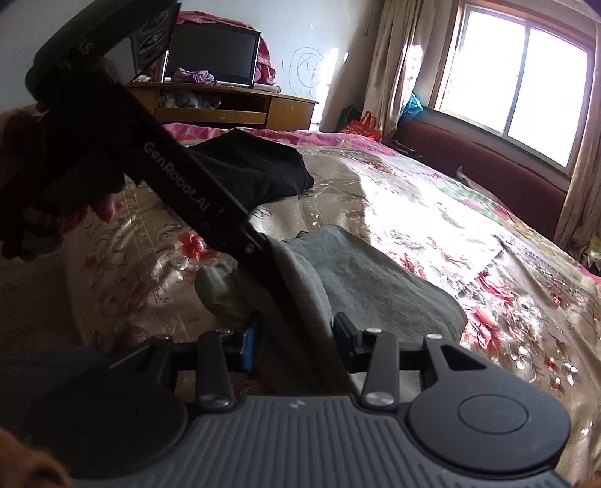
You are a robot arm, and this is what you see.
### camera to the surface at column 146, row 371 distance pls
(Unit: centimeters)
6 centimeters, roughly.

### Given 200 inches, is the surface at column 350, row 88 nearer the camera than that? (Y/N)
Y

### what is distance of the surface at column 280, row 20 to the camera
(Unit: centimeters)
The depth is 153 centimeters.

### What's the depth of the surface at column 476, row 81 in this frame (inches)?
Roughly 70 inches from the viewpoint.

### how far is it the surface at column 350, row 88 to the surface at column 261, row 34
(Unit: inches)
That's roughly 47 inches.

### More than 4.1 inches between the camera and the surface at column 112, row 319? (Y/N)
Y

